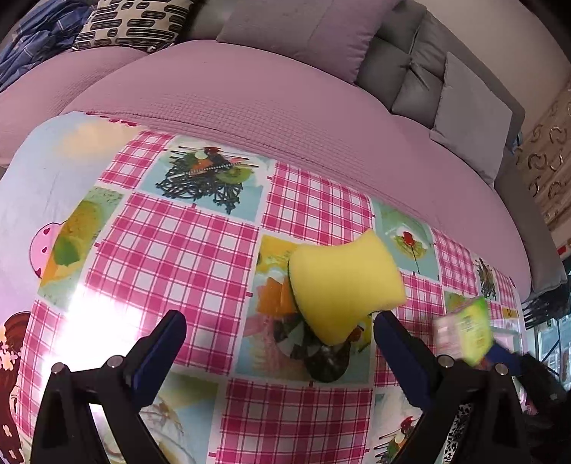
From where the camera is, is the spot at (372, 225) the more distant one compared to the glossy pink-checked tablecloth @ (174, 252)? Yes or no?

yes

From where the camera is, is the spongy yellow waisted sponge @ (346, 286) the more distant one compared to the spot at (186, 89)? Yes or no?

no

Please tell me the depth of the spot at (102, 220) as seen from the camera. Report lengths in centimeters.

15.1 cm

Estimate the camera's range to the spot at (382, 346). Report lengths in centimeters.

9.6 cm

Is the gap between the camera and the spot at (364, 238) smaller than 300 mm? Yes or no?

yes

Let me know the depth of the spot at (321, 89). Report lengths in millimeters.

454 mm

